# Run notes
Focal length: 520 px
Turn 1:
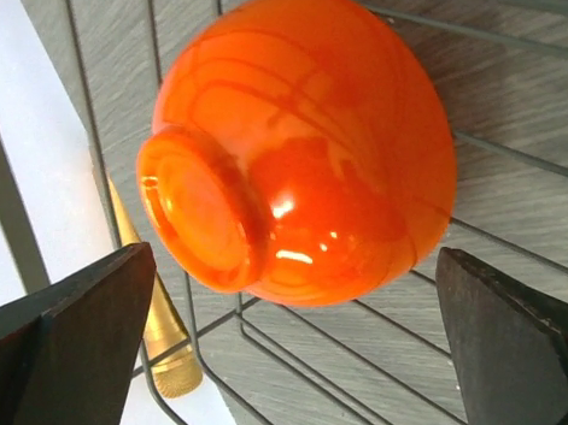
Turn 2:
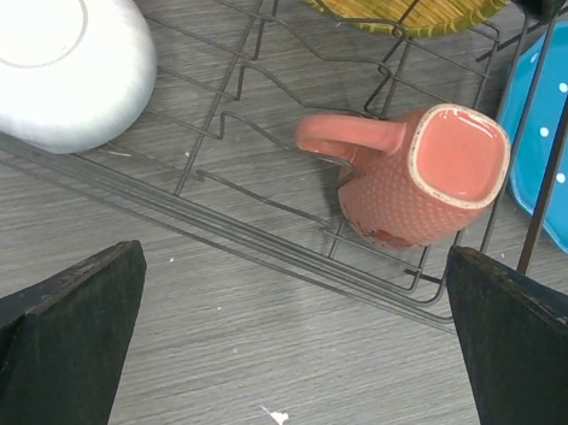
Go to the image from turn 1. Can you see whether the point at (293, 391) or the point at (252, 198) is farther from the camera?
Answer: The point at (293, 391).
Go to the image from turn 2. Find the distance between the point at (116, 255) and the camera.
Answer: ~132 mm.
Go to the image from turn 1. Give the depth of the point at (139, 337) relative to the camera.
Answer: ~140 mm.
